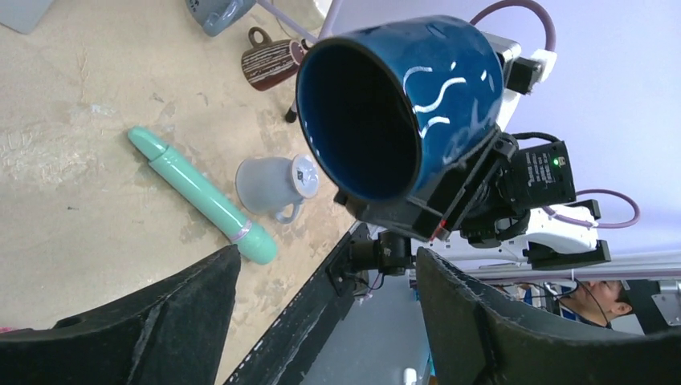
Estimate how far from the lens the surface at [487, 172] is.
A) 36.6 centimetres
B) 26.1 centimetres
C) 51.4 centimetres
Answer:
B
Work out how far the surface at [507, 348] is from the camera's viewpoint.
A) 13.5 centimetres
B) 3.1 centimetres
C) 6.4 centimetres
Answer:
C
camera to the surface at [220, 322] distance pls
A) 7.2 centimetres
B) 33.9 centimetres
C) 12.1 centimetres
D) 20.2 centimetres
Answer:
C
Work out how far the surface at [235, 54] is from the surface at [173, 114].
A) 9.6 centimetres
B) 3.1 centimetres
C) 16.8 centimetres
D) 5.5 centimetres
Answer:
C
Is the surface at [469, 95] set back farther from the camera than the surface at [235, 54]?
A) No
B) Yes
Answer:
A
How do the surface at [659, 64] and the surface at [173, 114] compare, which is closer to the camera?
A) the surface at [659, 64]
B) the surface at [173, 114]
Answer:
B
